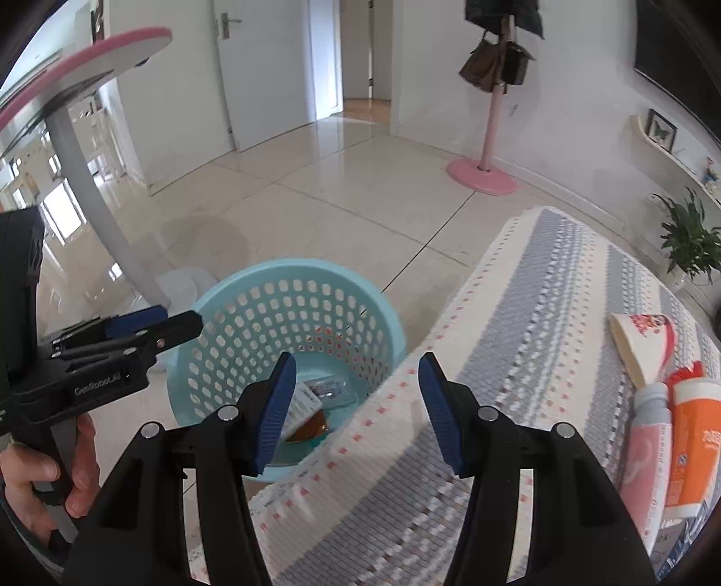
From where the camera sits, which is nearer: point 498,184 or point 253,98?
point 498,184

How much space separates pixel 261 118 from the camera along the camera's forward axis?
1565 millimetres

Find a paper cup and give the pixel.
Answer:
(641, 347)

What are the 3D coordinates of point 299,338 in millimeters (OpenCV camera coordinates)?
(-100, 76, 453)

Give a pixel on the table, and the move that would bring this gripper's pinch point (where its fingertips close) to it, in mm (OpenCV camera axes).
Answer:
[541,314], offset (169, -16, 89)

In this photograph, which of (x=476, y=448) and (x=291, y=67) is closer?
(x=476, y=448)

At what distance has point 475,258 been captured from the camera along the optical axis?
85.7cm

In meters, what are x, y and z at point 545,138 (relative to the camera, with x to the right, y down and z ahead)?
(0.977, -0.808, 1.042)

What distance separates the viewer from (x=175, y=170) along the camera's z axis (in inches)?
52.98

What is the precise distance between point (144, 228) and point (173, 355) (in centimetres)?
121.7

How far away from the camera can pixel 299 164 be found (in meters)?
1.353

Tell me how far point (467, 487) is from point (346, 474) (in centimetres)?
7.8

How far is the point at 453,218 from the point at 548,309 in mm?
851

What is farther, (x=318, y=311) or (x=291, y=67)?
(x=291, y=67)

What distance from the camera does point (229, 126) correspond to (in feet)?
4.775

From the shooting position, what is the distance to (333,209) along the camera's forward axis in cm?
104.3

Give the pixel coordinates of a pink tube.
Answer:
[644,446]

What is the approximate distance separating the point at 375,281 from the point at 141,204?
1526mm

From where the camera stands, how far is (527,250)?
0.899ft

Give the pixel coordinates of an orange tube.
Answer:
[695, 446]

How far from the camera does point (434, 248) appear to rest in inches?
34.96
